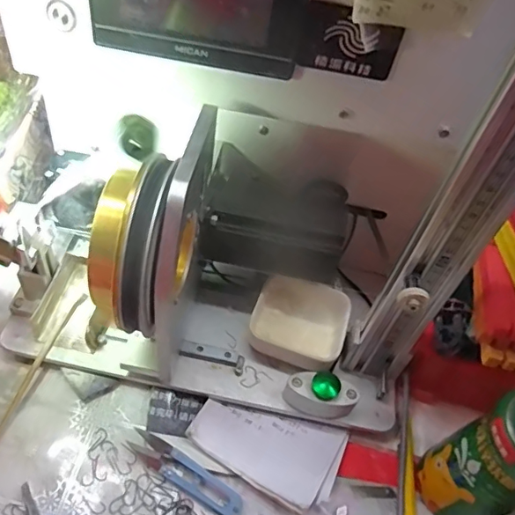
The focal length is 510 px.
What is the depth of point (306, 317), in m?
0.442
